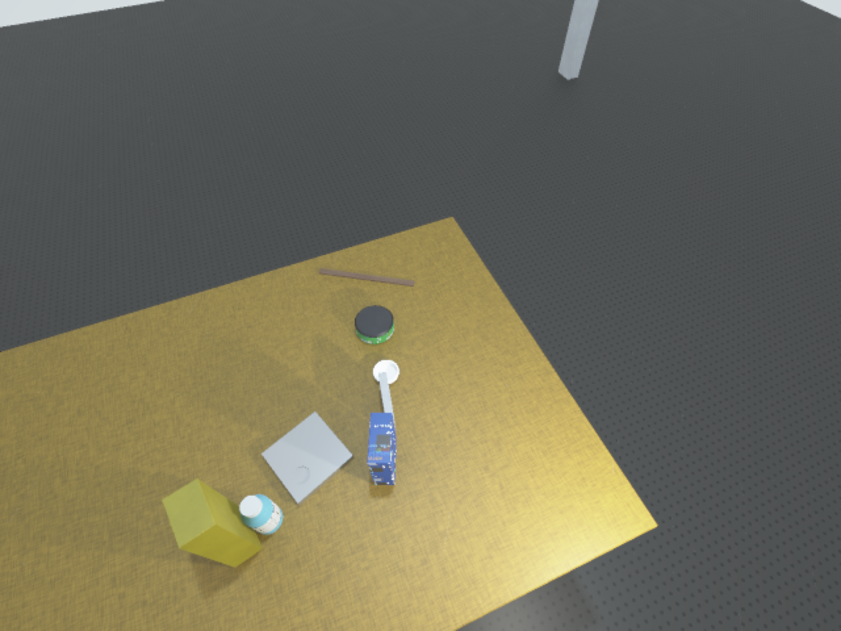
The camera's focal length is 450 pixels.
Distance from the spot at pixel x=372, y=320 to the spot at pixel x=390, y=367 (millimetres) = 112
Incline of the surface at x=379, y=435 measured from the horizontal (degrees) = 0
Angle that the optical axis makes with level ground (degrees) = 55
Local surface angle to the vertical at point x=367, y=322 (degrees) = 90
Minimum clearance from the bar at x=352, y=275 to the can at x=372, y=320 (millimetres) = 90
